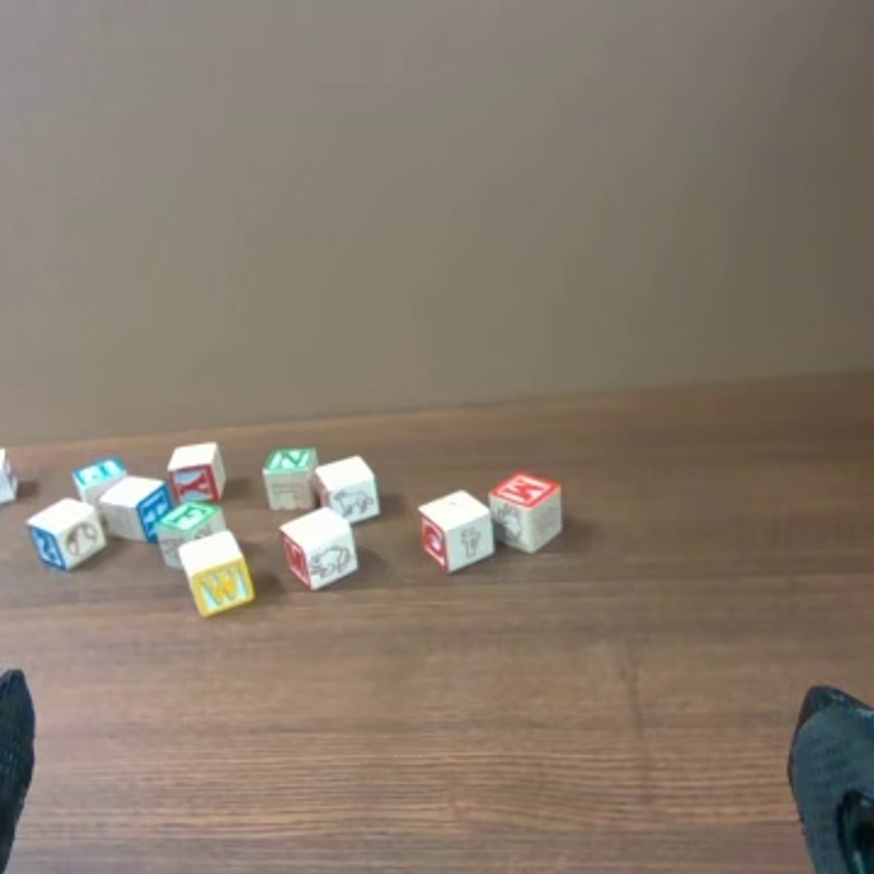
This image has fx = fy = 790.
### Is the breadth of the pale whitish wooden letter cube @ (455,518) smaller than 2 centimeters? True or false?
false

### From where this photo was taken, how far away is the pale whitish wooden letter cube @ (455,518)?
approx. 43.0 centimeters

### What distance is there between the pale whitish wooden letter cube @ (455,518) and the yellow cube @ (212,557)?
approx. 13.2 centimeters

